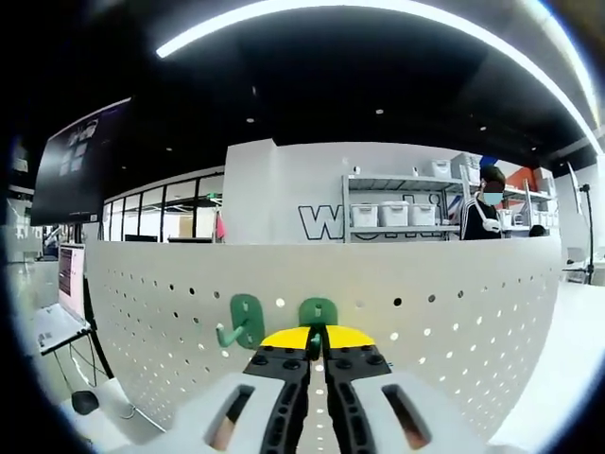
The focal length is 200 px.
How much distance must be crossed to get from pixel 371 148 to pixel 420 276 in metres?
2.853

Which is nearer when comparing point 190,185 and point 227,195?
point 227,195

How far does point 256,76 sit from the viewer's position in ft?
5.495

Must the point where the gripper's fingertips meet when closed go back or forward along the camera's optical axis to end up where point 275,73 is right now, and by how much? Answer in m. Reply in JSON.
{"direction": "forward", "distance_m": 1.547}

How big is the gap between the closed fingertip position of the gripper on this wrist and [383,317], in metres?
0.036

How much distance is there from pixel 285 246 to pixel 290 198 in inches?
102.68

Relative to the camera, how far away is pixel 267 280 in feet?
0.413

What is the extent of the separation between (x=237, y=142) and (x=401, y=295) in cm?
333.0

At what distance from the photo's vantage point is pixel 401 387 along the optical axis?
48mm

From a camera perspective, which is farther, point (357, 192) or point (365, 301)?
point (357, 192)

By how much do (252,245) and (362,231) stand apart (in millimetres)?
1939

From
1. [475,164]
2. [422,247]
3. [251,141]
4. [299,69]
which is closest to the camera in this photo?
[422,247]

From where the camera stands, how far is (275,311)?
0.125 m

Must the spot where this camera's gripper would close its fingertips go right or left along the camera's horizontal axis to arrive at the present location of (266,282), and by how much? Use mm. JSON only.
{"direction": "left", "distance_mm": 43}

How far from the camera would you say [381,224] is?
2044mm

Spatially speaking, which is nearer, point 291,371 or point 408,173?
point 291,371

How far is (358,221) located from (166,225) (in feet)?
12.933

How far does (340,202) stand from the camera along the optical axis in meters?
2.599

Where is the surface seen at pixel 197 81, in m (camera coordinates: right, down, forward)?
(-1.355, -1.743, 1.519)

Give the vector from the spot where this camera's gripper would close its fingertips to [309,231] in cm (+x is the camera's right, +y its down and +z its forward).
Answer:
(-6.9, -6.6, 251.8)

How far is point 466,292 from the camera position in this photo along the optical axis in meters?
0.110

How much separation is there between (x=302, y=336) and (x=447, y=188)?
2879 mm

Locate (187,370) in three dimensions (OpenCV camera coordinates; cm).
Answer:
(-12.6, 13.8, 13.3)

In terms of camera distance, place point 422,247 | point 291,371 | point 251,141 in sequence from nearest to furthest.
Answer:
1. point 291,371
2. point 422,247
3. point 251,141

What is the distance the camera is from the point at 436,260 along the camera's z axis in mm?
114

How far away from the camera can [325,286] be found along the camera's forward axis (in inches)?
4.79

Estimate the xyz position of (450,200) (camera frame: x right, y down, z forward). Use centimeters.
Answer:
(199.6, -46.9, 241.0)
